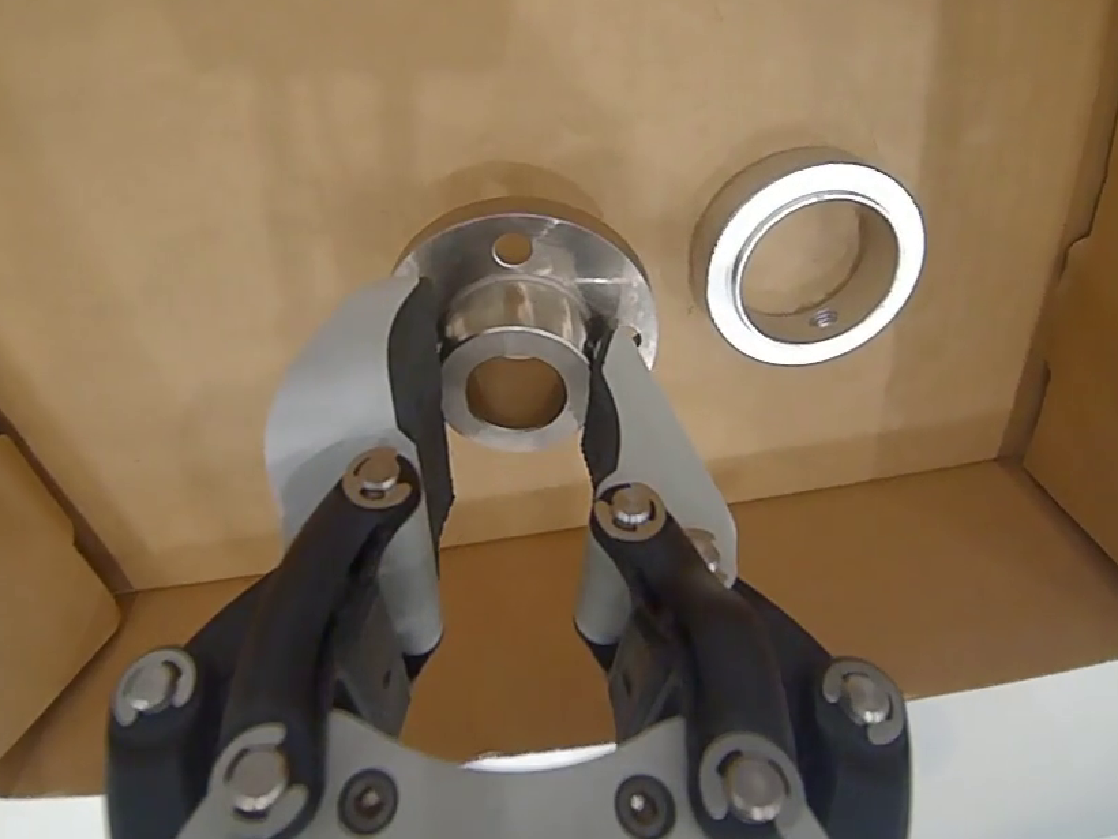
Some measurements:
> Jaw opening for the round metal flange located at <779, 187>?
1.9 inches
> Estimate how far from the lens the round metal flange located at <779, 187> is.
5.4 inches
